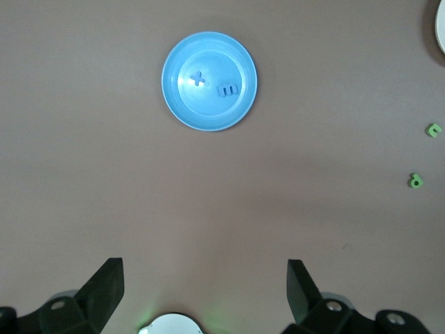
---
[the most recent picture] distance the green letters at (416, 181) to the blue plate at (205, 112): 50.7 centimeters
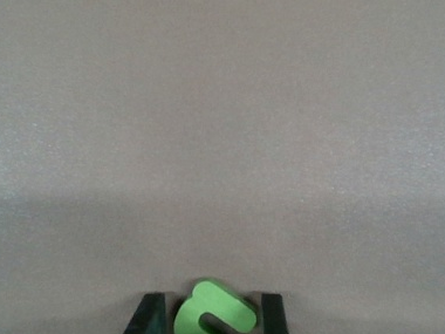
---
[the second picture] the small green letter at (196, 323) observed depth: 15.1 centimeters
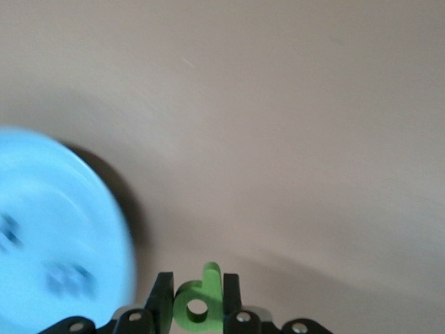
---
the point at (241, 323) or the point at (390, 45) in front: the point at (241, 323)
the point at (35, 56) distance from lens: 27.0 centimeters
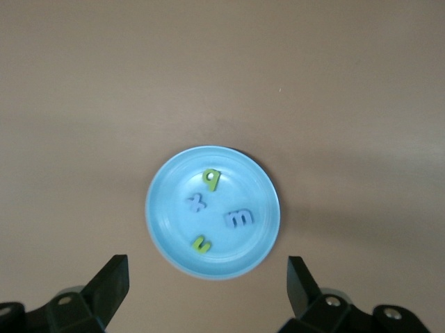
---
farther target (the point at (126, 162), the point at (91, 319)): the point at (126, 162)
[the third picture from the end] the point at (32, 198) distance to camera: 16.2 centimeters
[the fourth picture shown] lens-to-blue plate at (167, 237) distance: 41.8 centimeters
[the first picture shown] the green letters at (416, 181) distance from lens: 63.4 centimeters
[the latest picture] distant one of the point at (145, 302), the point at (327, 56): the point at (145, 302)
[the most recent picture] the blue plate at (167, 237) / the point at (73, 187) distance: 18.7 centimeters
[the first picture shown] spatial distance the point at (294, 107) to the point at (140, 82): 34.1 centimeters
